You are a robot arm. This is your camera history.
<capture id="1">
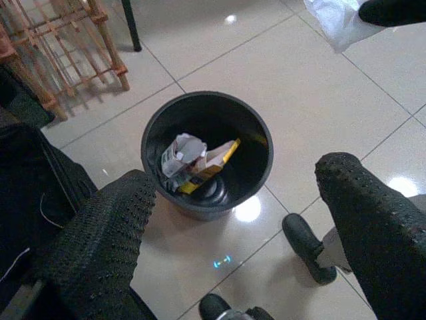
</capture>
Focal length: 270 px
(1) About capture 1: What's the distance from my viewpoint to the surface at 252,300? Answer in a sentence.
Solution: The camera is separated from the surface at 252,300 by 24.8 inches.
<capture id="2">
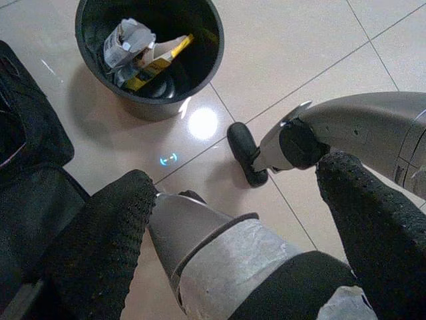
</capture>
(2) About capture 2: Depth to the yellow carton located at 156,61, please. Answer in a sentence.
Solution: The photo places the yellow carton located at 156,61 at a depth of 21.6 inches.
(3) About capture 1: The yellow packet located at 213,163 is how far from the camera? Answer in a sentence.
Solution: From the lens, the yellow packet located at 213,163 is about 22.6 inches away.
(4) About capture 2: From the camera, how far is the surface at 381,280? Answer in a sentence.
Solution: The distance from the camera to the surface at 381,280 comes out to 2.7 inches.
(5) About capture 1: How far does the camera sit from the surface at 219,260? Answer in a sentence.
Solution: Relative to the camera, the surface at 219,260 sits at a depth of 25.7 inches.
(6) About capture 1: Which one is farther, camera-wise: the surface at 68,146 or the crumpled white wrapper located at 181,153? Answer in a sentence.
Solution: Measured from the camera, the farther of the surface at 68,146 and the crumpled white wrapper located at 181,153 is the surface at 68,146.
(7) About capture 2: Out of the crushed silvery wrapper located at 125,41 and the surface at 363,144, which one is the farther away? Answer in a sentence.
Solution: Given the crushed silvery wrapper located at 125,41 and the surface at 363,144, the farther one from the lens is the crushed silvery wrapper located at 125,41.
